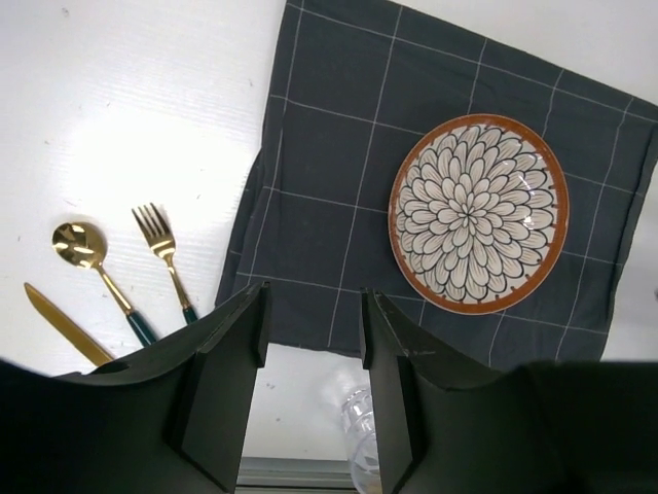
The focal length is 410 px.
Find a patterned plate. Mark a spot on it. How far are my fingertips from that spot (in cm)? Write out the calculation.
Where the fingertips would meet: pixel (312, 296), depth ≈ 14.9 cm
Patterned plate: pixel (478, 206), depth ≈ 44.2 cm
Ahead = object depth − fingertip depth = 44.2 − 14.9 = 29.3 cm
Right of the fingertips ≈ 17.0 cm
Down from the fingertips ≈ -6.5 cm
Straight-line distance = √(ahead² + right² + down²) = √(29.3² + 17.0² + (-6.5)²) = 34.5 cm
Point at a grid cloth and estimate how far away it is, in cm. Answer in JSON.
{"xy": [371, 72], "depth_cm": 40.8}
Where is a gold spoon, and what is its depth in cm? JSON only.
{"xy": [78, 242], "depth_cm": 37.2}
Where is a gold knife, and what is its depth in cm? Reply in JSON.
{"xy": [72, 331], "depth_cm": 38.7}
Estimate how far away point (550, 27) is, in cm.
43.9
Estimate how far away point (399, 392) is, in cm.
7.6
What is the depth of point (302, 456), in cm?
45.0
